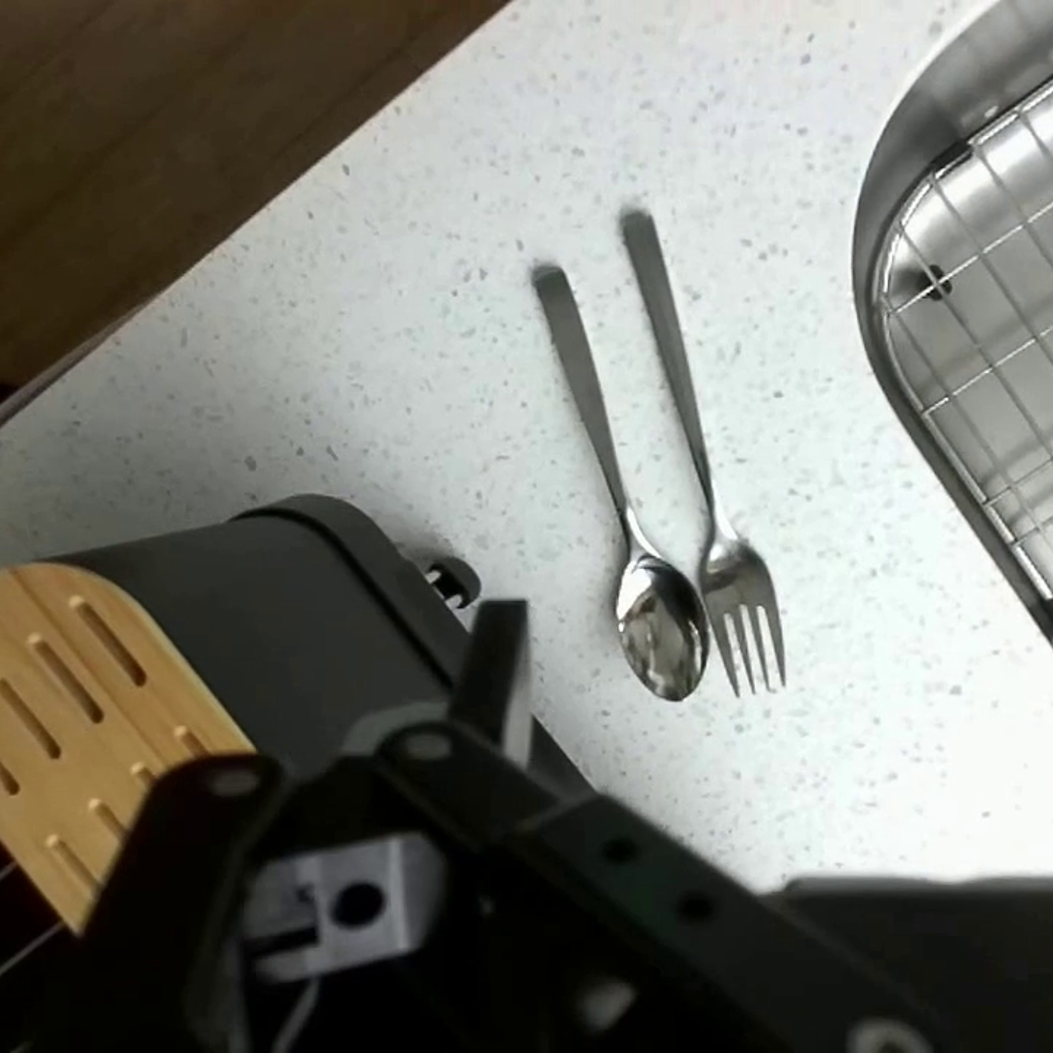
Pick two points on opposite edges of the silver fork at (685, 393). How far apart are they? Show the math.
Actual size ≈ 17.4 cm
Edge pixels: (639, 212), (758, 672)
Size in the image = sqrt((758 - 639)^2 + (672 - 212)^2) = 475 px
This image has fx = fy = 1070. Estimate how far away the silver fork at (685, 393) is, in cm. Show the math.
Depth = focal length * actual size / size in the image = 1070 * 17.4 / 475 = 39.2 cm
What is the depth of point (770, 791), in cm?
41.1
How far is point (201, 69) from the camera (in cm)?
135.8
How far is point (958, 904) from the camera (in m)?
0.09
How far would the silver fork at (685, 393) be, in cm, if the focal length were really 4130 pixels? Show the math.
Depth = focal length * actual size / size in the image = 4130 * 17.4 / 475 = 151.3 cm
